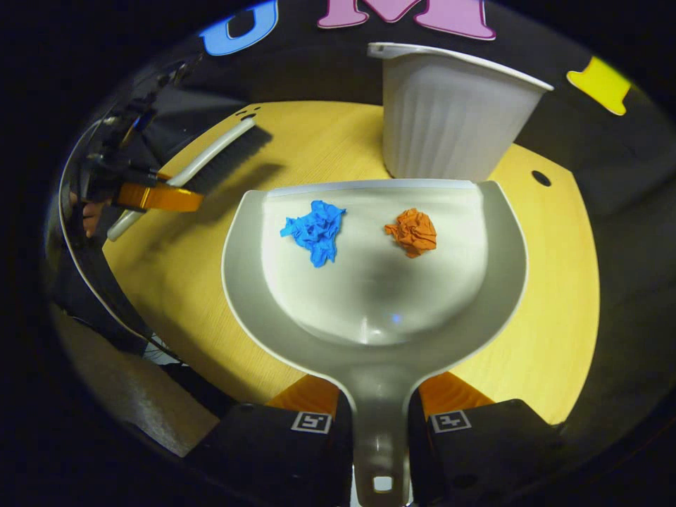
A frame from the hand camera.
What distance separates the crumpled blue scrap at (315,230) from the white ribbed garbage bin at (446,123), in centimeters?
18.6
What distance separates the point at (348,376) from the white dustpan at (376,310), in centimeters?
6.0
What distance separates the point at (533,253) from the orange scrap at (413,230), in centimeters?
26.1
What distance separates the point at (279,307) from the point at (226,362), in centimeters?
20.3
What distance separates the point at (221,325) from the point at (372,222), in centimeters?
28.1
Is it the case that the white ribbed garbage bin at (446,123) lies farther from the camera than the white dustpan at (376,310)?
Yes
